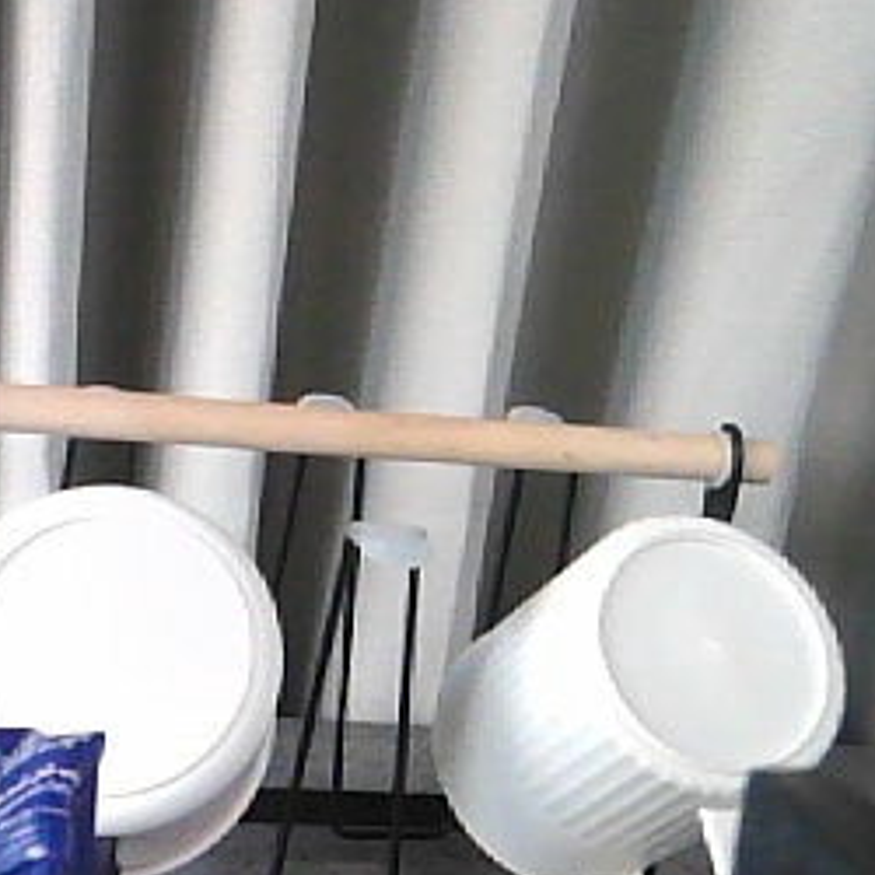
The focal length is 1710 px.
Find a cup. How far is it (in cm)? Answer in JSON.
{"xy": [610, 719], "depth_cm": 42.1}
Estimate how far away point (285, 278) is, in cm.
63.6
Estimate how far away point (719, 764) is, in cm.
41.9
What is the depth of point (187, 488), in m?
0.616
